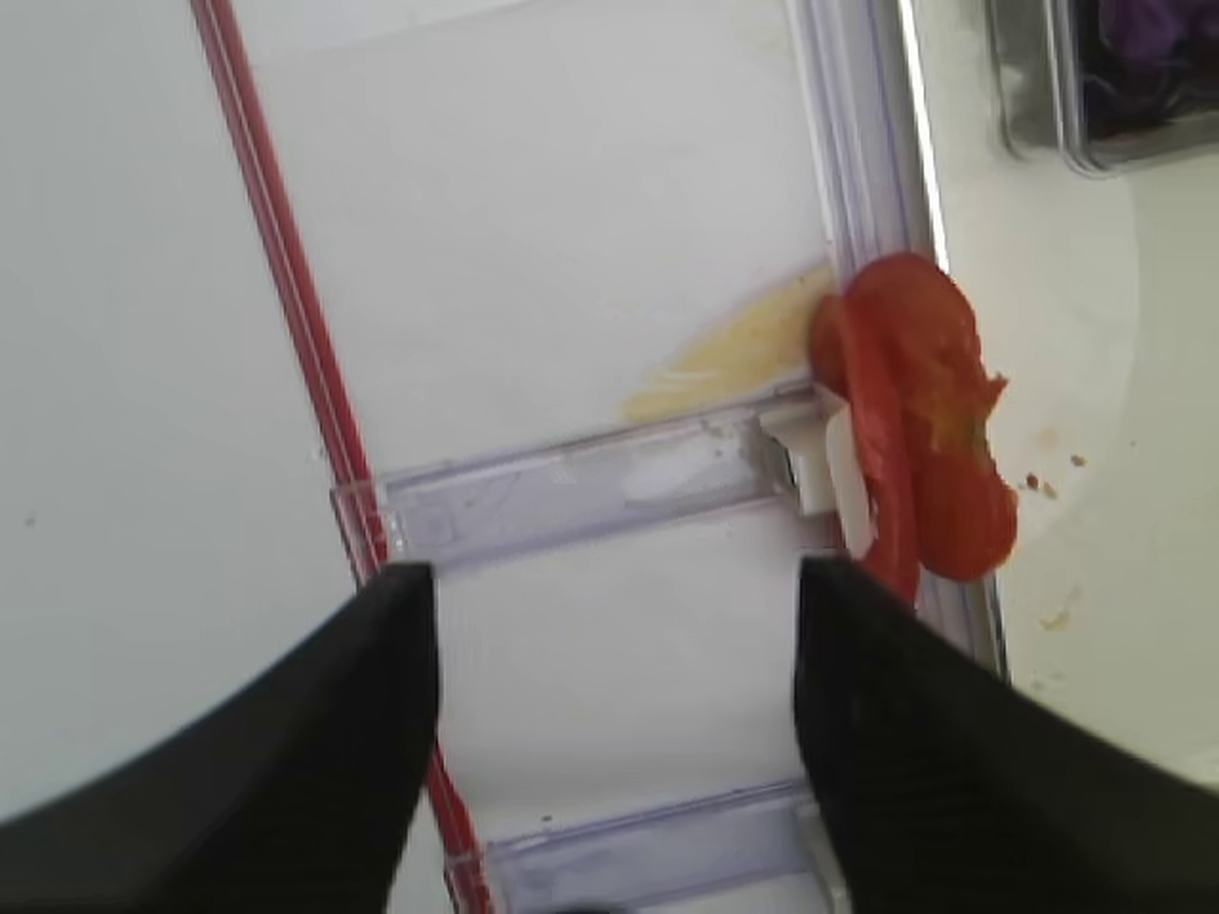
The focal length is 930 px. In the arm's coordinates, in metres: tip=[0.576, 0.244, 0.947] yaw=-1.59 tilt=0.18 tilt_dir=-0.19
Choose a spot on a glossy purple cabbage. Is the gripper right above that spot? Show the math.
Glossy purple cabbage: at (1149, 52)
Going straight down, the gripper lands at: (593, 395)
Offset right in the image ≈ 0.144 m
Offset up in the image ≈ 0.094 m
Image right, in the arm's axes = (cos(yaw), sin(yaw)) = (cos(-1.59), sin(-1.59)) = (-0.019, -1.000)
Image up, in the arm's axes = (-sin(yaw), cos(yaw)) = (1.000, -0.019)
Move = offset right × image right + offset up × image up = 0.144 × (-0.019, -1.000) + 0.094 × (1.000, -0.019) = (0.091, -0.146) m
Goal = tip + move = (0.576, 0.244) + (0.091, -0.146) = (0.667, 0.098) m
Distance to move = √(0.091² + (-0.146)²) = 0.172 m
Lined up (within 0.02 m)? 0.172 ≥ 0.02, so no
